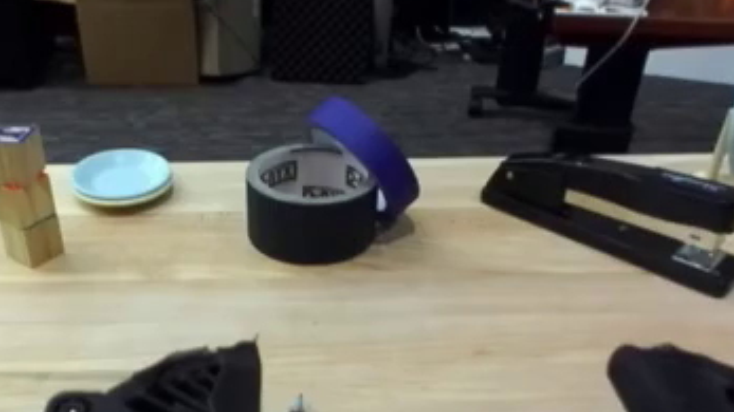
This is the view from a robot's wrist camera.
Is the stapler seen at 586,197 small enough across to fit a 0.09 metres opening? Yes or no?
Yes
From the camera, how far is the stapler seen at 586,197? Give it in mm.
It's 548 millimetres away.
